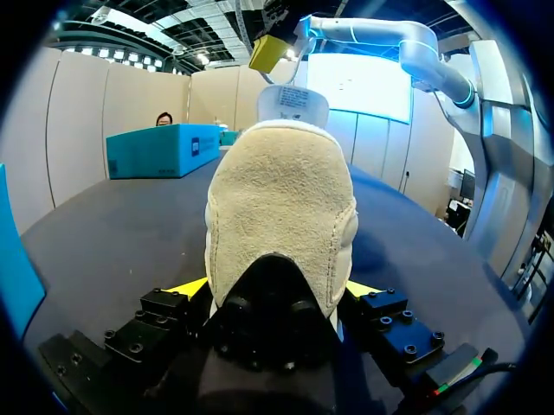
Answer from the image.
Camera-to-pixel 119,188 range in centimetres? Round it. Spell it out.
Answer: Thirty-four centimetres
Quick check: how far is pixel 279,239 from pixel 171,239 in centimetres? Round it. Spell it out.
Answer: Seventeen centimetres
From where this photo was taken, how far away is pixel 279,239 in centimetres? Round it. Spell it out.
Answer: Seven centimetres
Between pixel 183,89 and pixel 132,309, what's the distance in centimetres? Round it. Spell it out.
Answer: Three hundred fifteen centimetres
what is distance of pixel 132,309 to the camera
In centimetres, please. Round it. Spell it out.
Answer: Ten centimetres
Measure pixel 119,188 to pixel 248,94, straight line. In centimetres, please. Round it. Spell it out.
Answer: Two hundred thirty centimetres
quick q: pixel 171,239 under 30 centimetres from the cam?
Answer: Yes
